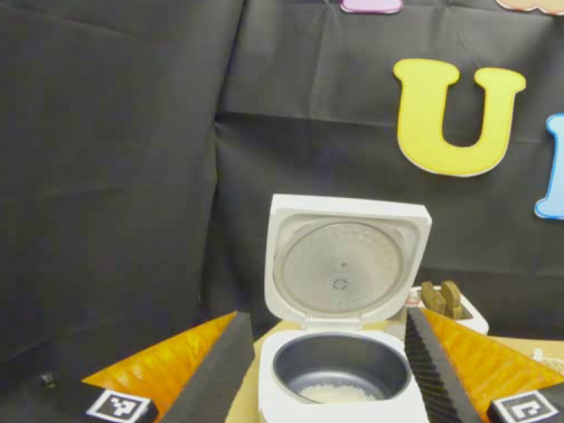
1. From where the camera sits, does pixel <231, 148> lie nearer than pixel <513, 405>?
nope
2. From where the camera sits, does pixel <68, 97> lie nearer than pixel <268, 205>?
yep
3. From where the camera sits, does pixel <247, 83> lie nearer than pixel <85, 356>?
nope
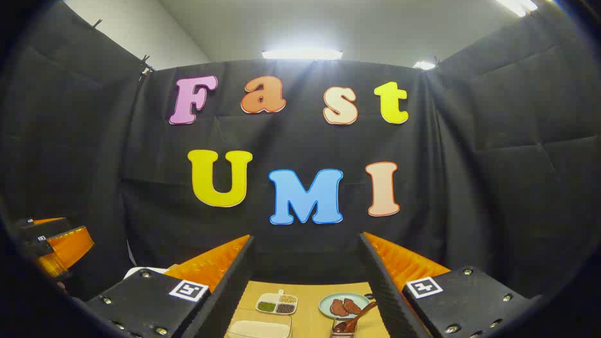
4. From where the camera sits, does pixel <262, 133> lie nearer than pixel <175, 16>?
yep
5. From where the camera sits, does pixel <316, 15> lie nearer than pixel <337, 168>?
nope
